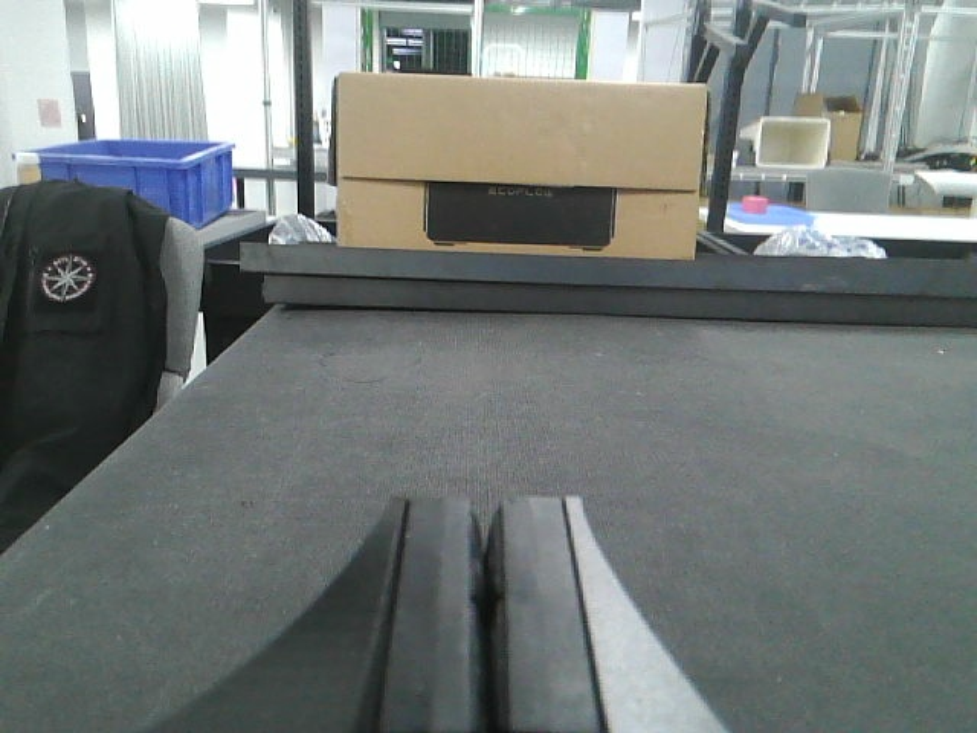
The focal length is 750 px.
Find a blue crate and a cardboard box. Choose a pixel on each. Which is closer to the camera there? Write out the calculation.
Blue crate: pixel (180, 176), depth ≈ 140.2 cm
Cardboard box: pixel (516, 167), depth ≈ 91.9 cm
Depths: 91.9 < 140.2
Answer: cardboard box
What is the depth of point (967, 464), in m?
0.55
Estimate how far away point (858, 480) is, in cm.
52.9
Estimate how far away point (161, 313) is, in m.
1.07
